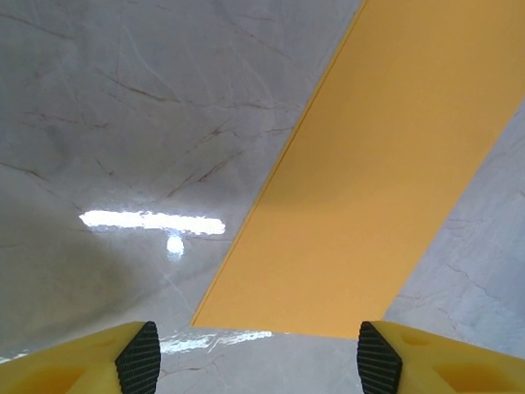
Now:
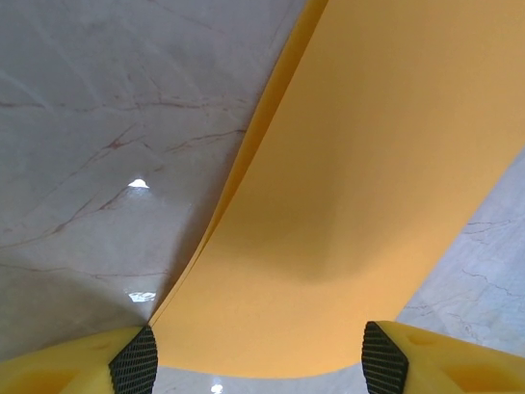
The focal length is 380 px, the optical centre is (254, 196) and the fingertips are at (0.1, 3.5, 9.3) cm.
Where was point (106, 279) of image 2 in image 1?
[192, 241]
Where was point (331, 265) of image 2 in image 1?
[341, 246]
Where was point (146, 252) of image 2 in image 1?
[222, 221]
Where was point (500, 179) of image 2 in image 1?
[472, 182]
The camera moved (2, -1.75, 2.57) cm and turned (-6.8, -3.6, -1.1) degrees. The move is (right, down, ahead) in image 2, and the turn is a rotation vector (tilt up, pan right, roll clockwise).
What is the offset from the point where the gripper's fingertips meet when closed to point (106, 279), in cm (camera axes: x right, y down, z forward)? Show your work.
Same point in image 1: (192, 241)
Lens distortion: small
Corrected for the turn = (192, 241) rotated by (6.8, 3.6, 1.1) degrees = (216, 195)
Shift in x = 216 - 106 = 110 px
Pixels from centre = 216 - 254 = -38 px
Depth = (focal length * move right - pixels from centre * move ahead) / shift = (380 * 2 - (-38) * 2.57) / 110 = (760 - (-97.66)) / 110 = 857.66 / 110 = 7.8 cm
Right of the camera = (x - centre x) * depth / focal length = (106 - 254) * 7.8 / 380 = -3.0 cm
Down from the camera = (y - centre y) * depth / focal length = (279 - 196) * 7.8 / 380 = 1.7 cm
From the fingertips = (right, down, depth) - fingertips = (-3.0, 1.7, 7.8) - (0.1, 3.5, 9.3) = (-3.1, -1.8, -1.5) cm
If I closed now, would that point be between the fingertips? no
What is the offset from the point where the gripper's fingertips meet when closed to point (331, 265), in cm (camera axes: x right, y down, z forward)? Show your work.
Same point in image 1: (341, 246)
Lens distortion: small
Corrected for the turn = (341, 246) rotated by (6.8, 3.6, 1.1) degrees = (365, 203)
Shift in y = 203 - 265 = -62 px
Pixels from centre = 203 - 196 = 7 px
Depth = (focal length * move down - pixels from centre * move ahead) / shift = (380 * (-1.75) - 7 * 2.57) / (-62) = (-665 - 17.99) / (-62) = -682.99 / (-62) = 11.0 cm
Right of the camera = (x - centre x) * depth / focal length = (331 - 254) * 11.0 / 380 = 2.2 cm
Down from the camera = (y - centre y) * depth / focal length = (265 - 196) * 11.0 / 380 = 2.0 cm
From the fingertips = (right, down, depth) - fingertips = (2.2, 2.0, 11.0) - (0.1, 3.5, 9.3) = (2.1, -1.5, 1.7) cm
If I closed now, would that point be between the fingertips? no
